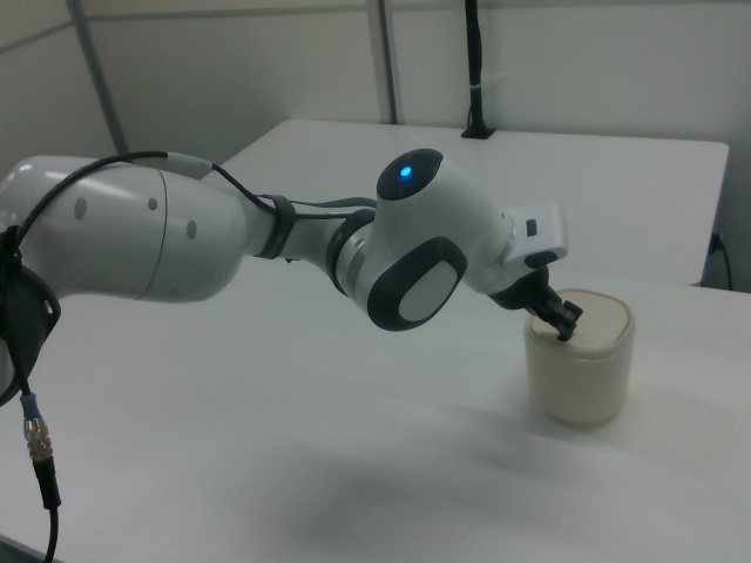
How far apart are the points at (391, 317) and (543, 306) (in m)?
0.209
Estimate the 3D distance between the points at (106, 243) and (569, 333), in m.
0.584
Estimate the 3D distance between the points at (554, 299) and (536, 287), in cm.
3.7
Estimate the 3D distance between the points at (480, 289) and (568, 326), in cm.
12.0
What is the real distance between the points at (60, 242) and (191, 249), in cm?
9.4
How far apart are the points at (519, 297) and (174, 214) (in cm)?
40.3
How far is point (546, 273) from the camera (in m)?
0.800
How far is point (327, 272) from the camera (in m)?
0.773
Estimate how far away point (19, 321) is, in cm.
47.7
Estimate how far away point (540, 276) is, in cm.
79.0
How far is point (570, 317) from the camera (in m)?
0.810
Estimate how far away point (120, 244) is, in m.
0.530
